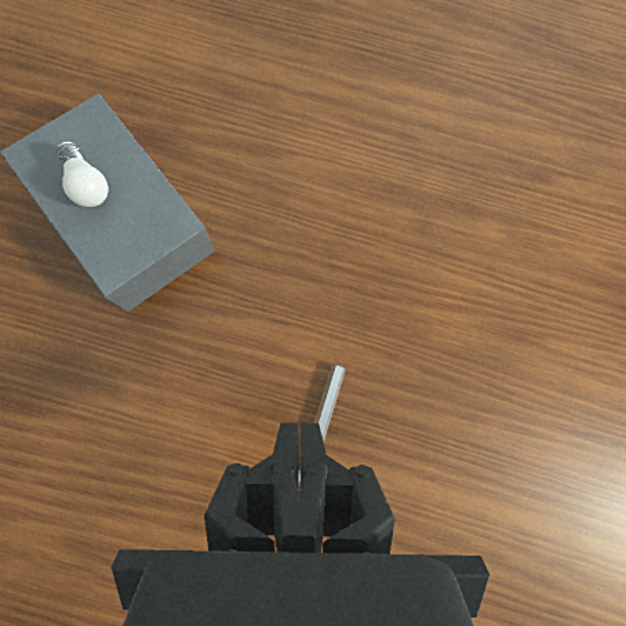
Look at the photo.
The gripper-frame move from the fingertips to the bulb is 4.6 inches left, 3.9 inches up and 3.6 inches forward.
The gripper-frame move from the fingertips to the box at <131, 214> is 3.9 inches left, 3.1 inches up and 4.1 inches forward.
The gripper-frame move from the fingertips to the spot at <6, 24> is 8.7 inches left, 8.0 inches up and 8.8 inches forward.
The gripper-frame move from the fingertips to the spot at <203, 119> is 2.8 inches left, 5.4 inches up and 7.4 inches forward.
